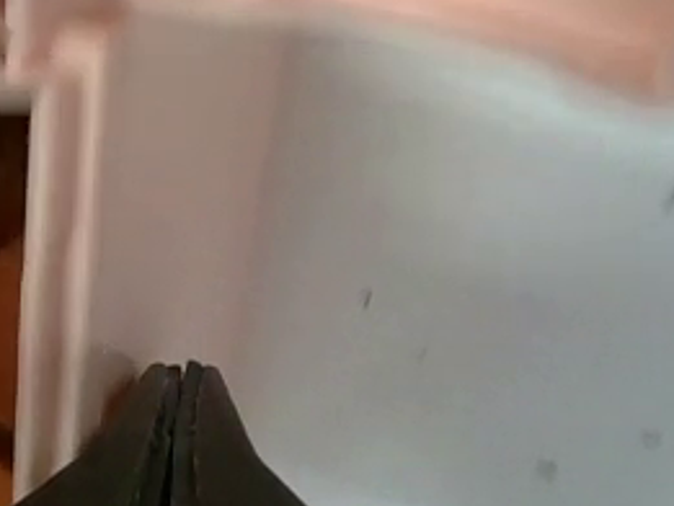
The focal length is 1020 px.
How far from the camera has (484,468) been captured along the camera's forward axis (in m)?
0.224

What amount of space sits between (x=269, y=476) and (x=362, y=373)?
123 mm

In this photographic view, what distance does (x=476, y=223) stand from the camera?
0.202m

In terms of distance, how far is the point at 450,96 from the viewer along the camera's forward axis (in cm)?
19.4

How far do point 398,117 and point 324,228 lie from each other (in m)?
0.029

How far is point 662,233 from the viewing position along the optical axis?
194 millimetres

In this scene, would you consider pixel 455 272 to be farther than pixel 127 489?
Yes

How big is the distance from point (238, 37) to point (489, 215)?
0.197ft

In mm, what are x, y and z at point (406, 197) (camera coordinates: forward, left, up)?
(204, -13, 11)

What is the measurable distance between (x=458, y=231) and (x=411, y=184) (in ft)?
0.043

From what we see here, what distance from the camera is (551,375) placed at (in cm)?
21.1

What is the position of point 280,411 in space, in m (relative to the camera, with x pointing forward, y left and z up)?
(0.233, 0.013, -0.037)

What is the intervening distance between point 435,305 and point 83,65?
4.02 inches

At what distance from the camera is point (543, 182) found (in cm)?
19.6

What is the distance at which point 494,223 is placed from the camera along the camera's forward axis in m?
0.201

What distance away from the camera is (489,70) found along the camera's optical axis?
190 millimetres

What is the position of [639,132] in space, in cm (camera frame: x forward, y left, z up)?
(18.8, -5.3, 2.1)

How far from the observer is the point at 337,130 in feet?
0.665
